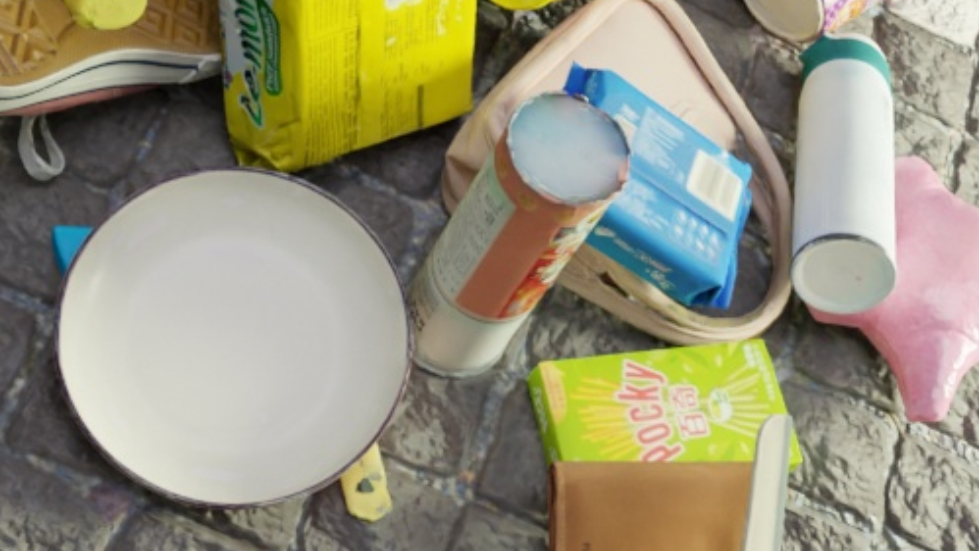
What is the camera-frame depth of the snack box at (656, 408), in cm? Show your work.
Opposite edges: (537, 421), (784, 397)
True size parallel to the image plane ≈ 15.0 cm
Size in pixels = √((784 - 537)² + (421 - 397)²) = 248 px
Focal length ≈ 1800 px
Distance from the camera = focal length × true size / size in pixels = 1800 × 15.0 / 248 = 108.9 cm
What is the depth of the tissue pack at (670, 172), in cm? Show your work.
Opposite edges: (562, 86), (750, 213)
True size parallel to the image plane ≈ 13.5 cm
Size in pixels = √((750 - 562)² + (213 - 86)²) = 227 px
Distance from the camera = focal length × true size / size in pixels = 1800 × 13.5 / 227 = 107.0 cm
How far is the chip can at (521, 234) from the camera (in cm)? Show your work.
Opposite edges: (596, 107), (425, 370)
True size parallel to the image plane ≈ 17.4 cm
Size in pixels = √((596 - 425)² + (370 - 107)²) = 314 px
Distance from the camera = focal length × true size / size in pixels = 1800 × 17.4 / 314 = 99.7 cm
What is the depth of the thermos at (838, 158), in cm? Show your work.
Opposite edges: (845, 34), (843, 316)
True size parallel to the image plane ≈ 18.8 cm
Size in pixels = √((845 - 843)² + (316 - 34)²) = 282 px
Distance from the camera = focal length × true size / size in pixels = 1800 × 18.8 / 282 = 120.0 cm
